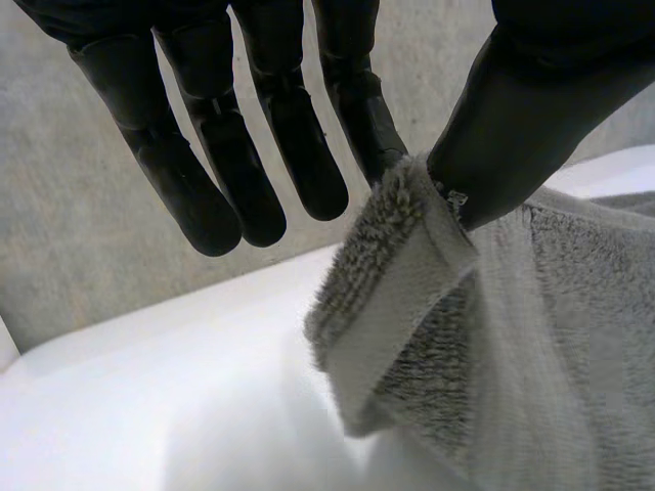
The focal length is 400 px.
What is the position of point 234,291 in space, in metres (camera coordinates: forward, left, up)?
(0.585, 0.136, -0.061)

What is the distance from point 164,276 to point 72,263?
0.129 m

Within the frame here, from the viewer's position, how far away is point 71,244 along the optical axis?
583 mm

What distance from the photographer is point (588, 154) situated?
845 mm

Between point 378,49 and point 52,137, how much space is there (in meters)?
0.514

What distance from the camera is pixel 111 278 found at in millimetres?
607

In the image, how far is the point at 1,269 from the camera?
56.2cm

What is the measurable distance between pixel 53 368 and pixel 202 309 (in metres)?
0.177

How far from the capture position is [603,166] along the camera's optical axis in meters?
0.792

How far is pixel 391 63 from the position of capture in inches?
26.85

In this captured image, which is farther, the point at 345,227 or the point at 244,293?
the point at 345,227

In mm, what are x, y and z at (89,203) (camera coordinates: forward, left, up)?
(581, 348, 67)

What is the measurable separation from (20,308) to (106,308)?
11.2 centimetres

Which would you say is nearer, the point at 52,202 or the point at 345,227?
the point at 52,202

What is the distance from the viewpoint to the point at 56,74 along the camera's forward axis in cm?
54.2

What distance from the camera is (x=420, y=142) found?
72.3 cm

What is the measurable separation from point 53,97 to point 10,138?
0.079m

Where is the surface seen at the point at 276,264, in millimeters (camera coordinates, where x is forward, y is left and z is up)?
(672, 86, -26)

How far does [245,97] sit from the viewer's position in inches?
24.46

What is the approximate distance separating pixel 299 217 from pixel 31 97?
1.343 feet
